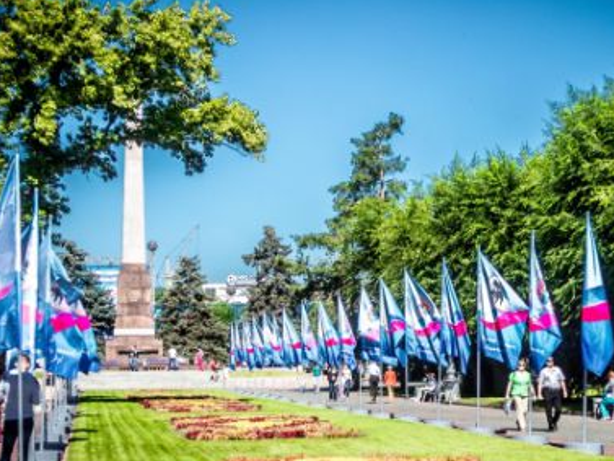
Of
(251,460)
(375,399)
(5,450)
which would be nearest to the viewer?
(5,450)

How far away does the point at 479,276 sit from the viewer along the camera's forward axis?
2976 centimetres

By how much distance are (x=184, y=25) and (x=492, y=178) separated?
21.1 m

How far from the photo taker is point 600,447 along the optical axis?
2438 centimetres

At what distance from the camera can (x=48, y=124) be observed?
43073mm

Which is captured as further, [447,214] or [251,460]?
[447,214]

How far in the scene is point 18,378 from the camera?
59.1 feet

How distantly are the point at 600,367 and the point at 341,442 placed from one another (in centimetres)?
683

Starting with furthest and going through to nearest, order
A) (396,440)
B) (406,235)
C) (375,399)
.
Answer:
(406,235), (375,399), (396,440)

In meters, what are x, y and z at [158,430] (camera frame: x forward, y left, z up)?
(31.99, 3.90, -5.28)

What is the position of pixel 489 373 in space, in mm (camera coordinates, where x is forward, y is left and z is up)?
(67929, -10338, -8127)

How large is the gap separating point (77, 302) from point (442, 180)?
44.0m

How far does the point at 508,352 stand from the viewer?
2814 cm

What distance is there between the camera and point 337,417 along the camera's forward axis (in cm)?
3960

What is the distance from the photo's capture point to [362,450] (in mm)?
24917

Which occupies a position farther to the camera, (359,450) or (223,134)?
(223,134)

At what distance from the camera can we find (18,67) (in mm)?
44020

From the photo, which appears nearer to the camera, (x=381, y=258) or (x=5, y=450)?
(x=5, y=450)

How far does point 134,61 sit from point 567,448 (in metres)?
25.8

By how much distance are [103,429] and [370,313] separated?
1307cm

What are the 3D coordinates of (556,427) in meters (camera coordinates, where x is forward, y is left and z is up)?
(32.52, -6.79, -5.37)

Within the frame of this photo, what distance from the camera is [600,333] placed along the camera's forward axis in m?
23.3

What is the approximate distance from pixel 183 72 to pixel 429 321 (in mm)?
16333
